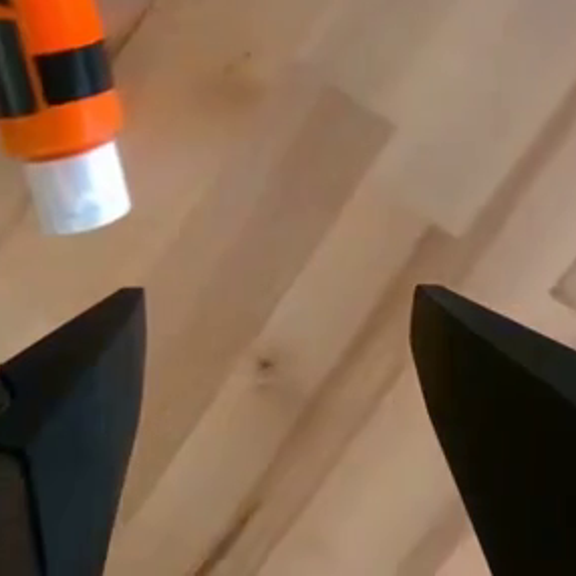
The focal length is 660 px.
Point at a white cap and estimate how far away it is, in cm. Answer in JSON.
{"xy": [79, 188], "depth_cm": 17.9}
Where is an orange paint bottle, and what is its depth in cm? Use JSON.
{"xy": [27, 15], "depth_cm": 16.1}
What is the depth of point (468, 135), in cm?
21.8
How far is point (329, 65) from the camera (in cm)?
20.5
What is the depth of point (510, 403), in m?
0.076
